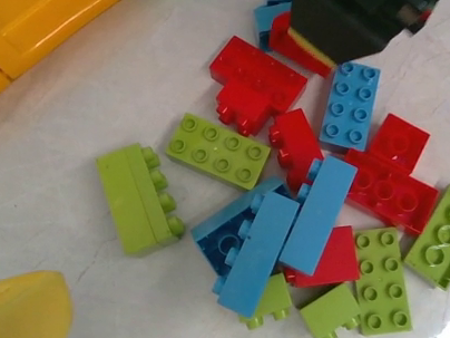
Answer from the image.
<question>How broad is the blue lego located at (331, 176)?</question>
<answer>roughly 0.02 m</answer>
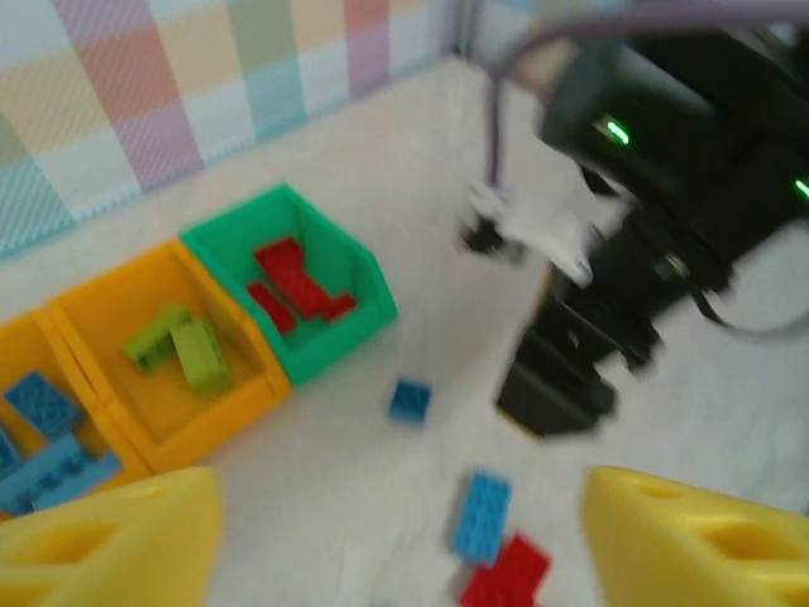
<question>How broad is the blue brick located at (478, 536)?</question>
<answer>roughly 0.03 m</answer>
